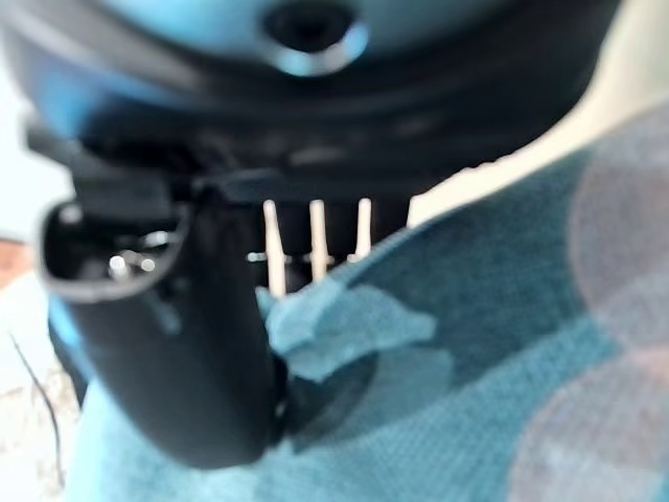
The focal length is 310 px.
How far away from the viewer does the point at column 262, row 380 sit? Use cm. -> 7.5 cm
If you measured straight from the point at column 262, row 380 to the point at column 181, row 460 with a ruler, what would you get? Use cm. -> 2.7 cm
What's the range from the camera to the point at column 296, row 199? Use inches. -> 2.9 in
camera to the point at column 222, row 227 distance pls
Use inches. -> 2.4 in
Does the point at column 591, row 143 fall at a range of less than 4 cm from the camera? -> no
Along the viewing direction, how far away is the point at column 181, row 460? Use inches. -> 2.9 in
